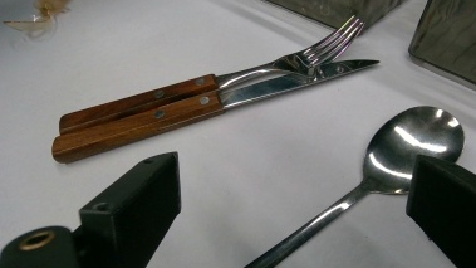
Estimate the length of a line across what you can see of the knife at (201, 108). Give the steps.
Actual span ~ 19.6 cm
Edge pixels: (52, 152), (366, 60)
Span in pixels = sqrt((366 - 52)**2 + (152 - 60)**2) = 327 px
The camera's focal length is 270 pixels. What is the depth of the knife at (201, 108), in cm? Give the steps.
Depth = focal length * actual span / span in pixels = 270 * 19.6 / 327 = 16.2 cm
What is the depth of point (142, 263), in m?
0.07
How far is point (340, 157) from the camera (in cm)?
14.2
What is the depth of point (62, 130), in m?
0.16
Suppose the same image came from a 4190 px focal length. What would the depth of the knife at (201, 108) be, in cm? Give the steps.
Depth = focal length * actual span / span in pixels = 4190 * 19.6 / 327 = 251.1 cm
